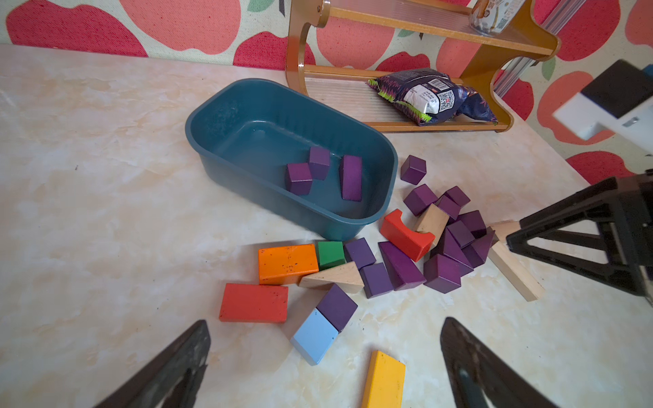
If a divider were set up midway between the long yellow block at (386, 373) and the red block at (252, 303), which compartment would the red block at (252, 303) end up in, from the camera's view: left or right?

Left.

A curtain drawn across the picture starting from the right side would cover which first, the orange block at (286, 264) or the long yellow block at (386, 373)?

The long yellow block.

